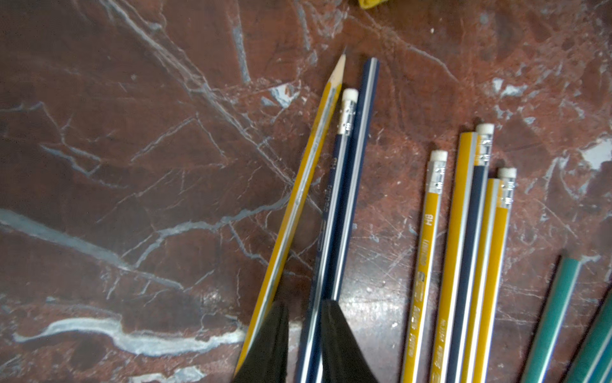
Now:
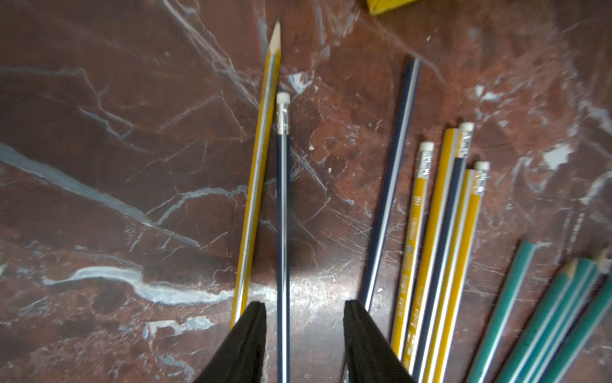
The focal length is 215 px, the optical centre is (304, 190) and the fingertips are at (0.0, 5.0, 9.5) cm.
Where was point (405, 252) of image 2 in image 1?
[416, 280]
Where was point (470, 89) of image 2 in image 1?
[487, 84]
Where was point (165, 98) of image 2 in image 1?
[135, 126]
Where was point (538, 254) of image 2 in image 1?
[584, 271]
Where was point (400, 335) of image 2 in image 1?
[412, 377]
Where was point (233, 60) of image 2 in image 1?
[207, 77]
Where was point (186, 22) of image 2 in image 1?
[152, 40]
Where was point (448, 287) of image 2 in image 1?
[476, 317]
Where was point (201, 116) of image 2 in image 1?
[176, 143]
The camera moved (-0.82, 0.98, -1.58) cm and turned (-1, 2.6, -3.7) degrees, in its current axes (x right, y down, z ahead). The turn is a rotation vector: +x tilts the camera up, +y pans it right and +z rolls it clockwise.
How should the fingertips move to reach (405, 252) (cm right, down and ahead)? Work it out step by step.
Match in image 1: (416, 280)
Lens distortion: small
Corrected for the turn = (416, 280) rotated by (1, -2.6, 3.7) degrees = (397, 280)
Parallax in y = 280 − 252 = 28 px
Pixels from centre = 280 − 190 = 90 px
Depth = (focal length × move down − pixels from centre × move ahead) ÷ parallax = (215 × 0.98 − 90 × (-1.58)) ÷ 28 = (210.7 − (-142.2)) ÷ 28 = 352.9 ÷ 28 = 12.6 cm
Right of the camera ≈ 5.9 cm
Down from the camera ≈ 3.4 cm
Offset = (right, down, depth) − fingertips = (5.9, 3.4, 12.6) − (0.0, 5.0, 9.5) = (5.9, -1.6, 3.1) cm
Between the fingers? no
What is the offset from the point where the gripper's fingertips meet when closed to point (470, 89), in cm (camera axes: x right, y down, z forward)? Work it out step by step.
Match in image 1: (487, 84)
Lens distortion: small
Corrected for the turn = (487, 84) rotated by (1, -2.6, 3.7) degrees = (478, 95)
Parallax in x = 478 − 470 = 8 px, too small to triangulate
Depth by eye ≈ 12.7 cm
Right of the camera ≈ 9.9 cm
Down from the camera ≈ -5.6 cm
Offset = (right, down, depth) − fingertips = (9.9, -5.6, 12.7) − (0.0, 5.0, 9.5) = (9.9, -10.6, 3.2) cm
Between the fingers? no
